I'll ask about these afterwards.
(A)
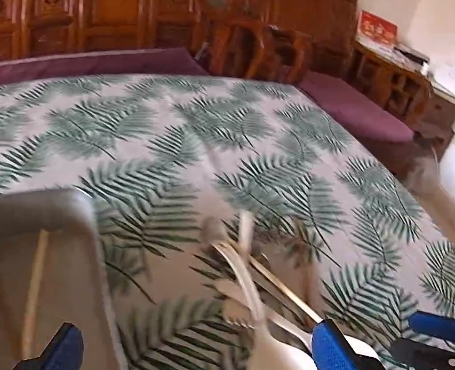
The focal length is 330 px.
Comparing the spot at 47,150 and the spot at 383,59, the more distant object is the spot at 383,59.
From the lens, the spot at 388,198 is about 49.1 cm away.
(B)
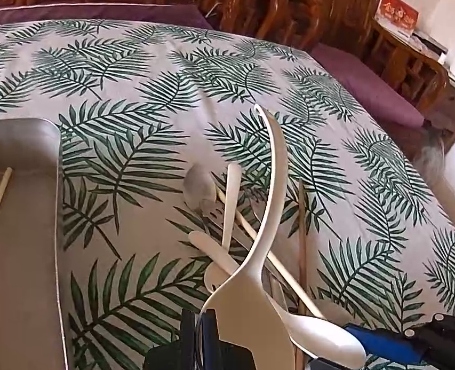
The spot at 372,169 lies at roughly 43.2 cm from the camera.
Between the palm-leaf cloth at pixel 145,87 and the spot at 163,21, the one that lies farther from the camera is the spot at 163,21.
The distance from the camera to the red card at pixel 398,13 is 141.2 cm.
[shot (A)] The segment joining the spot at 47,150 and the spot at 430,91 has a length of 135.3 cm.
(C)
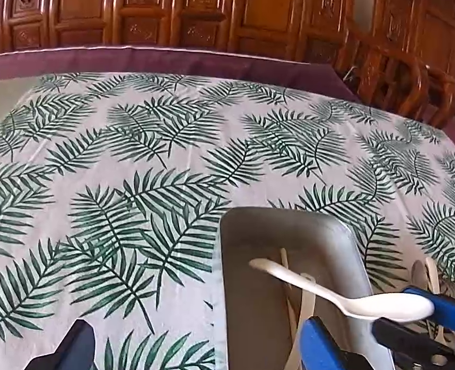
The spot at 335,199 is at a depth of 40.4 cm.
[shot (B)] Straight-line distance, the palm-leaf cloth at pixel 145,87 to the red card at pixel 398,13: 165.6 cm.
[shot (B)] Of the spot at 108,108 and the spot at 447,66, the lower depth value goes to the spot at 108,108.
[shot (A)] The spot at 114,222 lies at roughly 31.5 cm from the camera.
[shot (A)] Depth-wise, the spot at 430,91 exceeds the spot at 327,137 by 51.6 cm.
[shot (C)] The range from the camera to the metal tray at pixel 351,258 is 27.0 cm.
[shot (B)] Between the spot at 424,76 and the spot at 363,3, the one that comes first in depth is the spot at 424,76.
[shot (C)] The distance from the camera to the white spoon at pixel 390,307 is 17.3 cm.
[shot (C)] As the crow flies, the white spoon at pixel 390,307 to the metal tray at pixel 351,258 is 9.8 cm.
